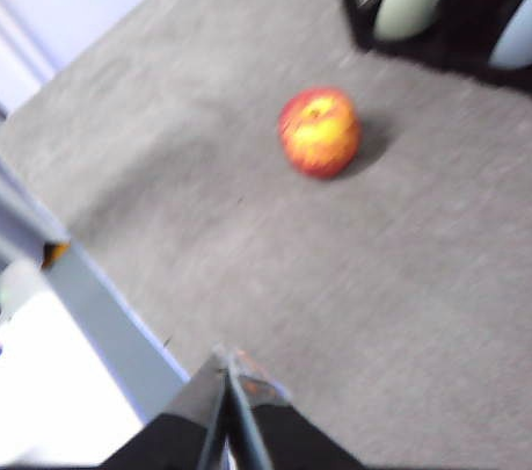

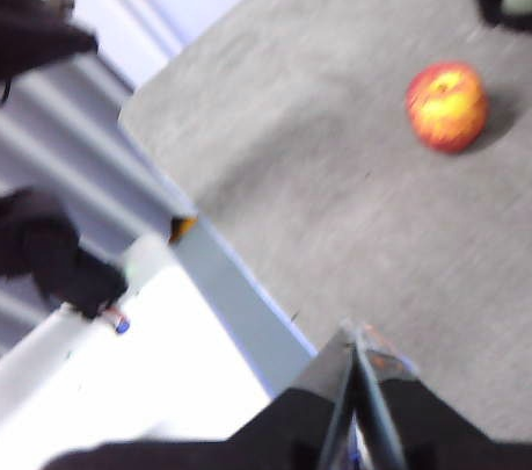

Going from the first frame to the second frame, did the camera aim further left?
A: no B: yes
B
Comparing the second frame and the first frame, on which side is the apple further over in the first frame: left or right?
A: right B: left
B
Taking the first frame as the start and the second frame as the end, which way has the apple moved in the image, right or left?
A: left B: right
B
